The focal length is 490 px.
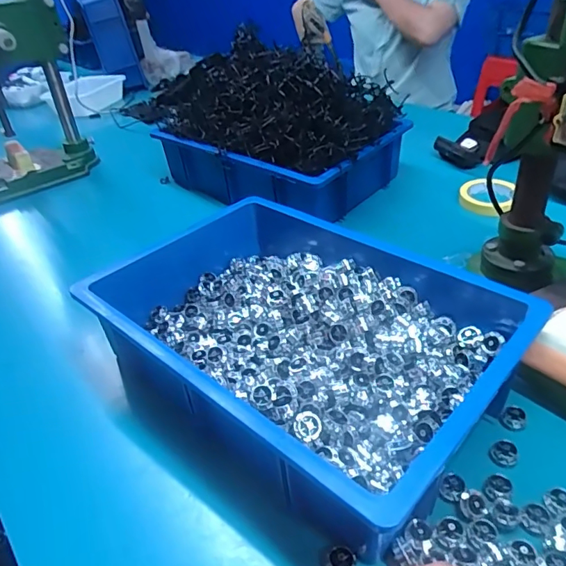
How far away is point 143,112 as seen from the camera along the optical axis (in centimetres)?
160.2

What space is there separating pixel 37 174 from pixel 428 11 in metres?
1.147

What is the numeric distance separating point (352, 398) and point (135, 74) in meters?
2.066

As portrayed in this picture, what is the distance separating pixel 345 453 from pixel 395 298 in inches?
7.79

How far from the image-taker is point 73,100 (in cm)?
181.7

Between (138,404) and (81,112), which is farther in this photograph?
(81,112)

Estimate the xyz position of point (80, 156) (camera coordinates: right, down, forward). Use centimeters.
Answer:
(-52.8, -32.9, 127.7)

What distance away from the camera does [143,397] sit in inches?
22.37

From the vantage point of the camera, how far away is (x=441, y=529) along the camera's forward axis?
416mm

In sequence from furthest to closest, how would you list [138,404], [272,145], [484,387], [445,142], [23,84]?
1. [23,84]
2. [445,142]
3. [272,145]
4. [138,404]
5. [484,387]

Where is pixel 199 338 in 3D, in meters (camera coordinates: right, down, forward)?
(-0.106, 0.070, 0.622)

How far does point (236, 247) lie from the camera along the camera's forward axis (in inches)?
31.13

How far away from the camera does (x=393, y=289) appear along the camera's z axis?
1.914ft

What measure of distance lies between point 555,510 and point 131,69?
7.404ft

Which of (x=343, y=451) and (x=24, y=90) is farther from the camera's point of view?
(x=24, y=90)

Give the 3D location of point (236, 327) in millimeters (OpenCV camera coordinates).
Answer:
(-59, 56, 625)

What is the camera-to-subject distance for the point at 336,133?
81.1cm

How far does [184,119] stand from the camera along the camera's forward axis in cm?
100.1

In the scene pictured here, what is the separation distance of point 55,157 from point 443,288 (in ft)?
3.635

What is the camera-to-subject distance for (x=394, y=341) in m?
0.528

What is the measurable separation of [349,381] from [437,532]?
0.157 metres

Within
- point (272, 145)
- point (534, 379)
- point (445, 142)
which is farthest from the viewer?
point (445, 142)

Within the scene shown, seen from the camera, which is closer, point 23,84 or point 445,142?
point 445,142
